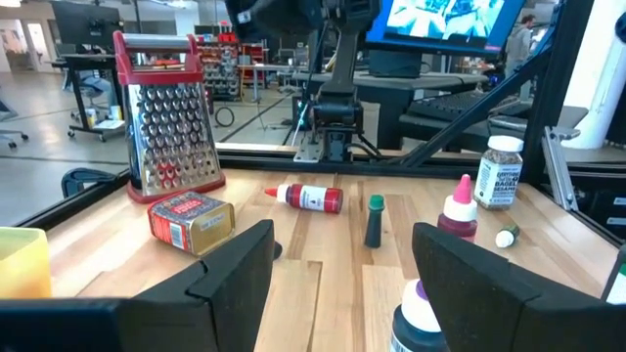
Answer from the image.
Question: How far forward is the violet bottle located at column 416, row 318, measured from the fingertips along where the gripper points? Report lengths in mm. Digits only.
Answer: 38

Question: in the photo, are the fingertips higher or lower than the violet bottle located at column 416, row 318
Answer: higher

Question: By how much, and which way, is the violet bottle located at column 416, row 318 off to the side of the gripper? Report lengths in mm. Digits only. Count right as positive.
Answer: 44

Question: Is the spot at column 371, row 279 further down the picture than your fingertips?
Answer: yes

